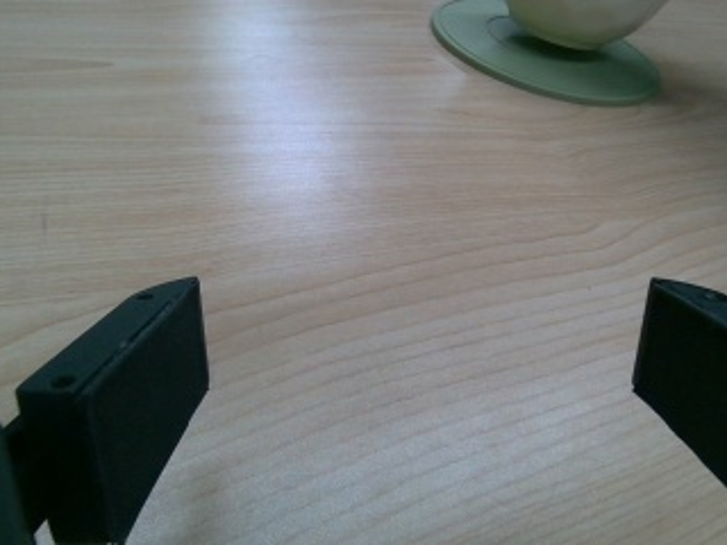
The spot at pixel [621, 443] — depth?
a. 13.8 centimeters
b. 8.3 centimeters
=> a
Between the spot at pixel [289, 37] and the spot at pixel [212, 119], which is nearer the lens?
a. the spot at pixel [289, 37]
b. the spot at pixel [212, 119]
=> b
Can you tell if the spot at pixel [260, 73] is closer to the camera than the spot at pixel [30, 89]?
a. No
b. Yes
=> a
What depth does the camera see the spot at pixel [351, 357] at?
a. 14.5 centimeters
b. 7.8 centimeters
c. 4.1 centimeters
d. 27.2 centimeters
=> a
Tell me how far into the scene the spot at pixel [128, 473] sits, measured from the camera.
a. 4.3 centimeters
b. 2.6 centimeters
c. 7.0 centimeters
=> c
